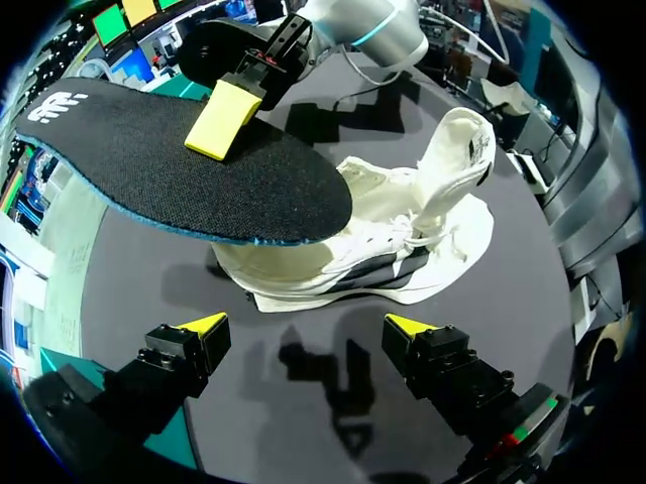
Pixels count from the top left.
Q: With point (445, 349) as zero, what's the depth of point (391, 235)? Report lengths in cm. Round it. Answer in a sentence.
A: Point (391, 235) sits deeper in the scene than point (445, 349), by 7 cm.
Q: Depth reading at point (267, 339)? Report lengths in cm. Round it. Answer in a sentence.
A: Point (267, 339) sits 21 cm from the camera.
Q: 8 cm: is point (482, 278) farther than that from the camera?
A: Yes.
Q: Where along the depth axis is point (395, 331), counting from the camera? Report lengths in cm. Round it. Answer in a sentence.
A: The photo places point (395, 331) at a depth of 9 cm.
